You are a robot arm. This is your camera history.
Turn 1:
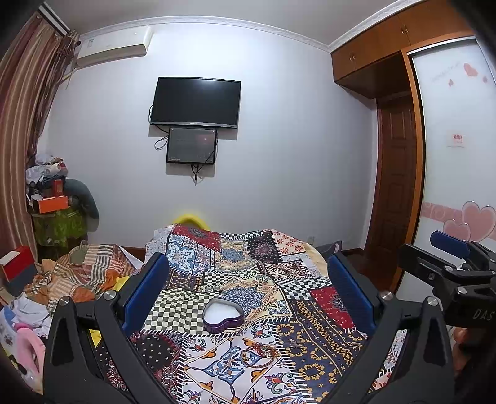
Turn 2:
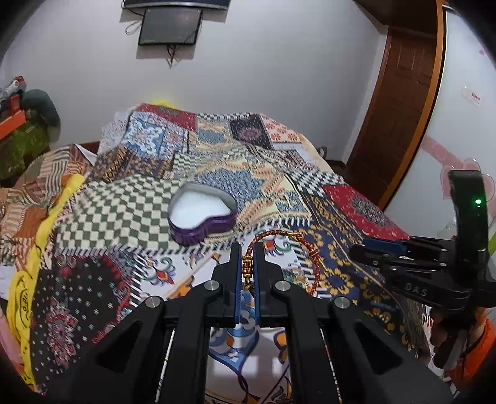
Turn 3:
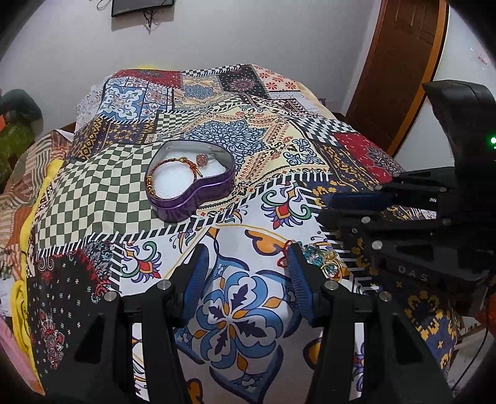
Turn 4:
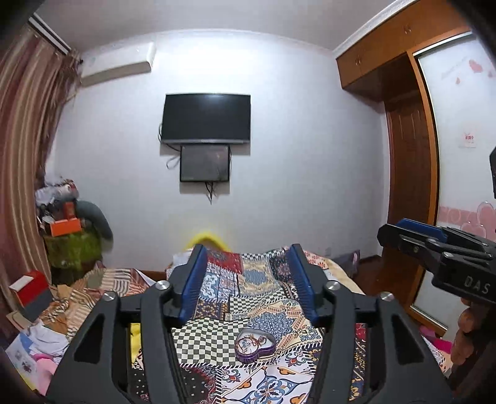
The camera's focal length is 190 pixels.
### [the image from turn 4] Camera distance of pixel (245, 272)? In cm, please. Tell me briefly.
84 centimetres or so.

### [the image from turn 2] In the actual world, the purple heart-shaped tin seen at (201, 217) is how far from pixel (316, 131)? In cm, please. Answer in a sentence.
They're about 184 centimetres apart.

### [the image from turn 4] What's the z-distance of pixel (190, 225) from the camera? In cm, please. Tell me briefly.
Depth: 153 centimetres.

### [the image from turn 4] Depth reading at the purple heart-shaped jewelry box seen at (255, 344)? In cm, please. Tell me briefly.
Estimated at 36 centimetres.

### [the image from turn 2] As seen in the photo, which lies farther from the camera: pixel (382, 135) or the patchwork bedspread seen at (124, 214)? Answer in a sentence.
Pixel (382, 135) is further.

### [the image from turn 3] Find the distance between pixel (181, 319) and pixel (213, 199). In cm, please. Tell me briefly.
Approximately 15 centimetres.

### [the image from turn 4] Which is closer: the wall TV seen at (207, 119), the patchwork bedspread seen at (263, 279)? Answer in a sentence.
The patchwork bedspread sits closer.

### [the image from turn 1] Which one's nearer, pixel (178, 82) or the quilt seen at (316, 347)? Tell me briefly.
The quilt seen at (316, 347), it seems.

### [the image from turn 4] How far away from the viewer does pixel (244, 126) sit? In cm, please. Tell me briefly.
Depth: 146 centimetres.

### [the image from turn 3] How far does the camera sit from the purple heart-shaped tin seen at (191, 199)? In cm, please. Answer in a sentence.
The depth is 18 centimetres.

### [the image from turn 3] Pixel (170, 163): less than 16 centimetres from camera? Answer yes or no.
No.

